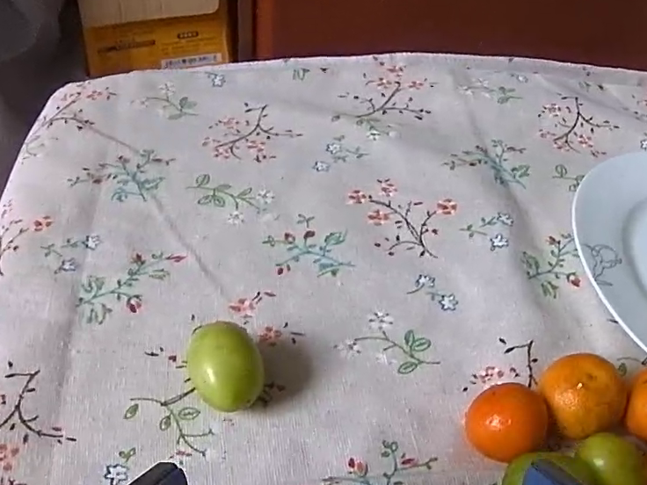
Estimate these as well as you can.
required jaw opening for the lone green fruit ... 0.028 m
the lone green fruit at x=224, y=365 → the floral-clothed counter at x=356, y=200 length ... 0.137 m
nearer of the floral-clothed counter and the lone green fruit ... The lone green fruit
